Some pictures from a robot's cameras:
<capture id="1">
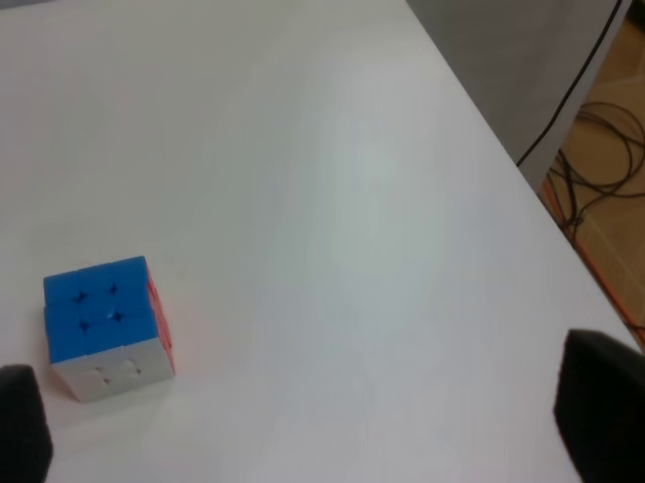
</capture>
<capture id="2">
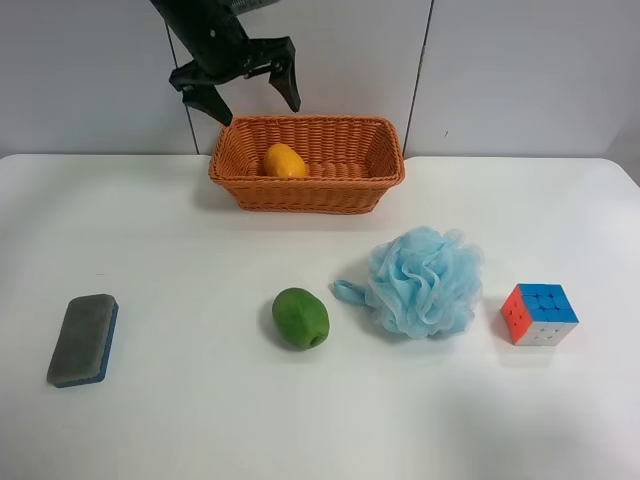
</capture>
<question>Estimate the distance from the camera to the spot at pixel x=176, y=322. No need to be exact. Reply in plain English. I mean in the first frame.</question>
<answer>The depth is 32 cm.</answer>
